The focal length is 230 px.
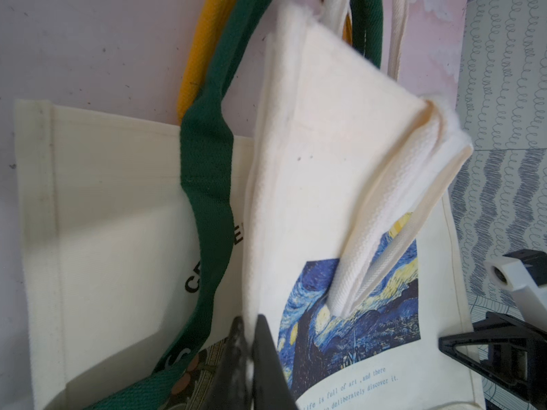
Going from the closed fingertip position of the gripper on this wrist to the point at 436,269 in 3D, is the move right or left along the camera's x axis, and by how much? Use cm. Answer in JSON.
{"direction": "right", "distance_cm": 20.6}

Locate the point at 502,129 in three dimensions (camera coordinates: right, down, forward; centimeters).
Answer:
(51.8, -16.2, 58.4)

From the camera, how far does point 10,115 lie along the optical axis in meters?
0.098

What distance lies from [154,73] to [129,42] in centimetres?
1.9

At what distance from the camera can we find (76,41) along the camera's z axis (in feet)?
0.363

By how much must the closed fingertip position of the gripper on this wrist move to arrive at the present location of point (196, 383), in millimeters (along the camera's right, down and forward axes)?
(-45, 70, 65)

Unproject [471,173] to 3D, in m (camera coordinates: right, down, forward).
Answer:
(0.494, -0.075, 0.638)

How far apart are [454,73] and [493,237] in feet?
1.259

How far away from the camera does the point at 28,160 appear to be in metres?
0.103

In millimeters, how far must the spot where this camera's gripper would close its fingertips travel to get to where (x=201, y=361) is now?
100

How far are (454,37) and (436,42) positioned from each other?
0.102m

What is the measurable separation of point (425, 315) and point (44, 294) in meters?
0.362

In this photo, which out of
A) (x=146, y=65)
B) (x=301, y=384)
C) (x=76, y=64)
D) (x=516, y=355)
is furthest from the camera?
(x=516, y=355)

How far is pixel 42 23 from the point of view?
101 millimetres

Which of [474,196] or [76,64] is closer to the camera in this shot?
[76,64]

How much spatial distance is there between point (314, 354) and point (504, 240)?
2.172 feet

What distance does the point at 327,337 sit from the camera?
21.1 cm

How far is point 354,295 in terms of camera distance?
0.201 meters

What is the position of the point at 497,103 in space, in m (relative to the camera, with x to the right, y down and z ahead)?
(0.507, -0.218, 0.580)

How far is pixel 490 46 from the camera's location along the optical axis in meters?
0.570

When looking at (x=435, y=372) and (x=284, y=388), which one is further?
(x=435, y=372)

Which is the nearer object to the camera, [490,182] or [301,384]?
[301,384]

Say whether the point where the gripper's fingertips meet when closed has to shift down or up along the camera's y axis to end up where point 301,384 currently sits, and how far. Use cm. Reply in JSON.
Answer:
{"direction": "down", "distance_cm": 9.2}

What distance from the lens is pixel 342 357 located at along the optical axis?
229 mm

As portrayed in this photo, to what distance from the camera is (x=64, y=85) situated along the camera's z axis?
0.109 metres

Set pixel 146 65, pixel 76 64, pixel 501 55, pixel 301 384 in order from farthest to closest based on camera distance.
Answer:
pixel 501 55, pixel 301 384, pixel 146 65, pixel 76 64

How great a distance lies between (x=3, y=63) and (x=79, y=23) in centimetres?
4.1
